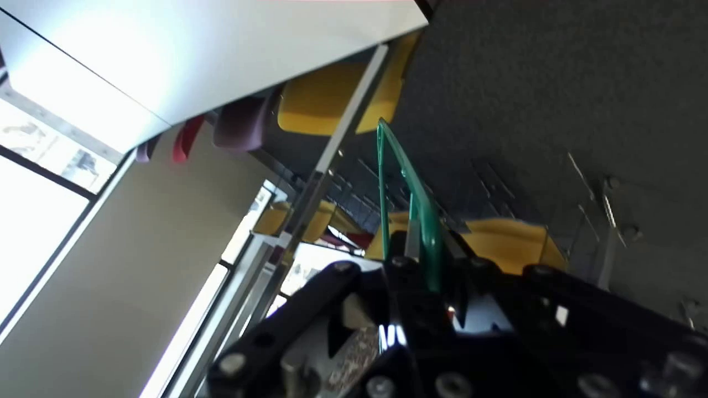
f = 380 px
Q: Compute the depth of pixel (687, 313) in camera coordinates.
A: Pixel (687, 313) has a depth from the camera of 116 in.
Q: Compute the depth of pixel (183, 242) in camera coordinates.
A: Pixel (183, 242) has a depth from the camera of 144 in.
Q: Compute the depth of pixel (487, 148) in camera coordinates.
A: Pixel (487, 148) has a depth from the camera of 86 in.
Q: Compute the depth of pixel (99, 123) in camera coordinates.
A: Pixel (99, 123) has a depth from the camera of 93 in.
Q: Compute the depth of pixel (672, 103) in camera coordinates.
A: Pixel (672, 103) has a depth from the camera of 57 in.
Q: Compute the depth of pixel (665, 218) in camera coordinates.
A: Pixel (665, 218) has a depth from the camera of 81 in.
